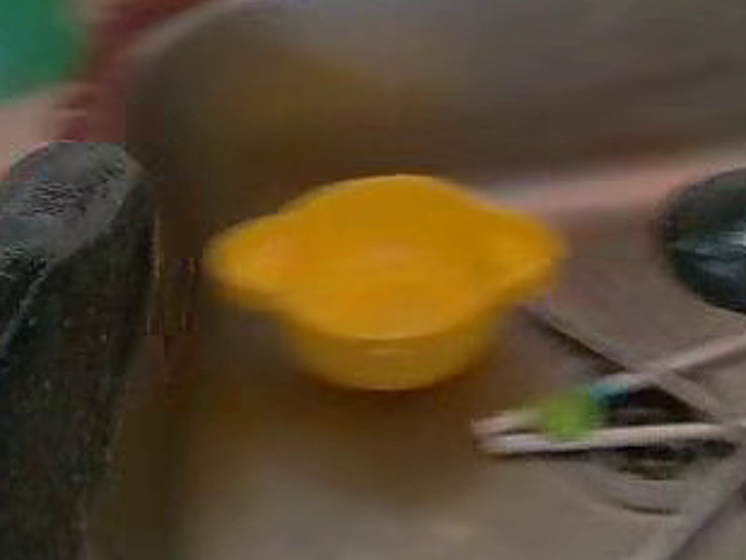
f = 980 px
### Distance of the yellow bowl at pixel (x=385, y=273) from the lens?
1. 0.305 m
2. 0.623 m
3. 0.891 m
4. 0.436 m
4.

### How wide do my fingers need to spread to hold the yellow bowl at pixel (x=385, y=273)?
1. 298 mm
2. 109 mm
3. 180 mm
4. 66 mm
2.

